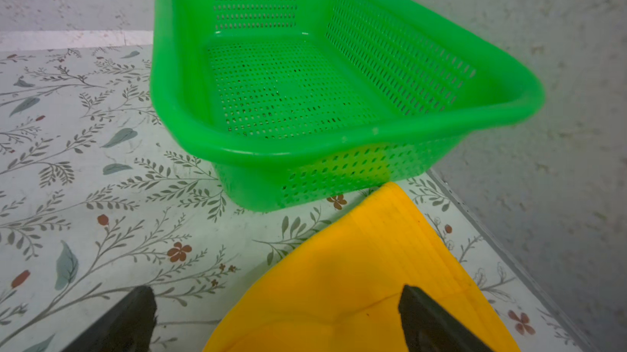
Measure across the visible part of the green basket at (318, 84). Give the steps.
Physical size ≈ 23.6 cm
Edges: (150, 79), (543, 101)
Apparent size = √((543 − 150)² + (101 − 79)²) = 394 px
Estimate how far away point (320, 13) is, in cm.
41.5
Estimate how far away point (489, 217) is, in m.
0.257
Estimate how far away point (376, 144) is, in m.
0.123
